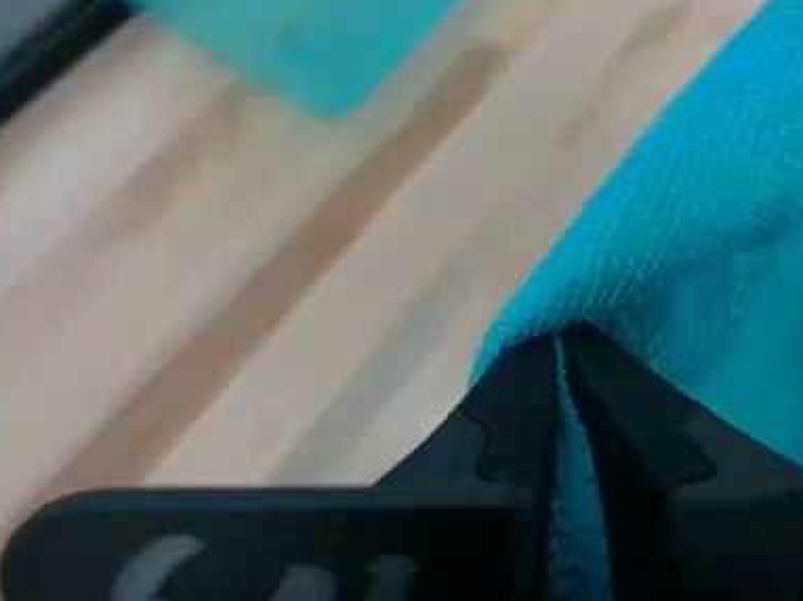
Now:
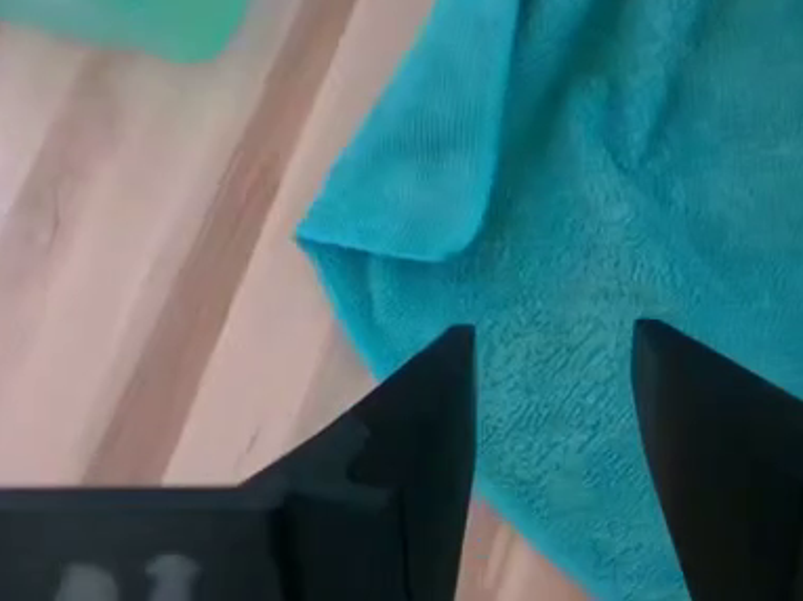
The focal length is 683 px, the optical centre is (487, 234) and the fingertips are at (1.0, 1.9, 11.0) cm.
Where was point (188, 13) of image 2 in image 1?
[327, 78]
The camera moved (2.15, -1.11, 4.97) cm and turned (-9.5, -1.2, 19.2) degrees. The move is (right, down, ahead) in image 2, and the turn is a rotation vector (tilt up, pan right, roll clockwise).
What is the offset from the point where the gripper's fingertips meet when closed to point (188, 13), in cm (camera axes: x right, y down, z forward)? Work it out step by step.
Same point in image 1: (327, 78)
Lens distortion: small
Corrected for the turn = (327, 78) rotated by (9.5, 1.2, -19.2) degrees = (271, 20)
Parallax in x = 271 − 188 = 83 px
Pixels from centre = 271 − 487 = -216 px
Depth = (focal length × move right − pixels from centre × move ahead) / parallax = (683 × 2.15 − (-216) × 4.97) / 83 = (1468.45 − (-1073.52)) / 83 = 2541.97 / 83 = 30.6 cm
Right of the camera = (x − centre x) × depth / focal length = (188 − 487) × 30.6 / 683 = -13.4 cm
Down from the camera = (y − centre y) × depth / focal length = (13 − 234) × 30.6 / 683 = -9.9 cm
From the fingertips = (right, down, depth) − fingertips = (-13.4, -9.9, 30.6) − (1.0, 1.9, 11.0) = (-14.4, -11.8, 19.6) cm
If I closed now, would that point be between the fingertips? no
